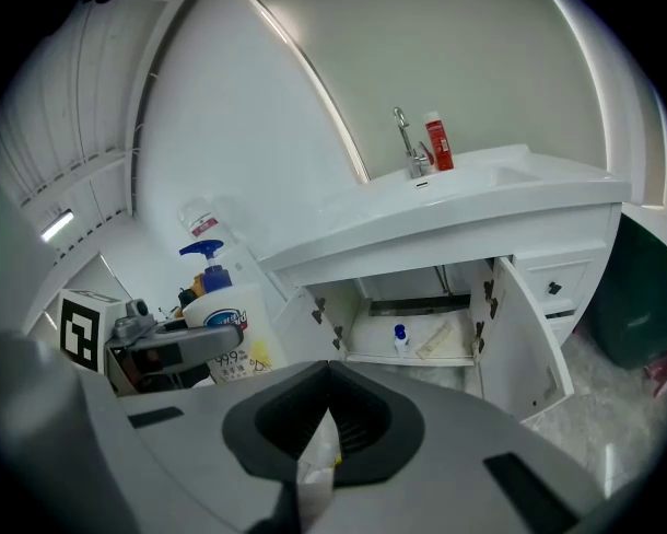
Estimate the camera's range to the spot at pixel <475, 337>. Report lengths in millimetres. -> 505
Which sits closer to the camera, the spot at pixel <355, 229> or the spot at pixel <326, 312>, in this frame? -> spot at pixel <355, 229>
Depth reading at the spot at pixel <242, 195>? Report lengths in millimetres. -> 990
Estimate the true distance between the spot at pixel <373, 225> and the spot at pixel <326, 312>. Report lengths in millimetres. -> 430
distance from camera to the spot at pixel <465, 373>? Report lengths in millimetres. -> 565
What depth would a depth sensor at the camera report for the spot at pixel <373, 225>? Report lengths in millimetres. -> 306
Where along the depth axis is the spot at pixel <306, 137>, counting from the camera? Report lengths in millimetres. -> 689
